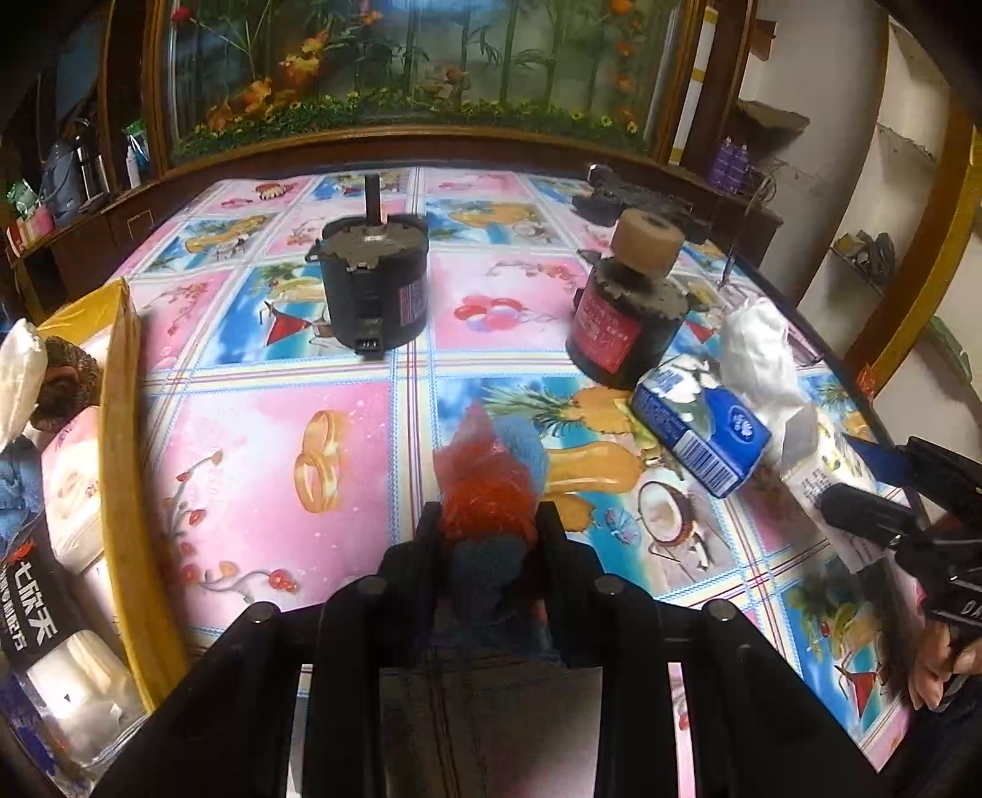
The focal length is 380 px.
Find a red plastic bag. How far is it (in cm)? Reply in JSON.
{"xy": [489, 497], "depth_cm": 10.1}
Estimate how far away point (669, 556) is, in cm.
14.4
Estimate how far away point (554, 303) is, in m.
0.256
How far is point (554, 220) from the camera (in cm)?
37.2
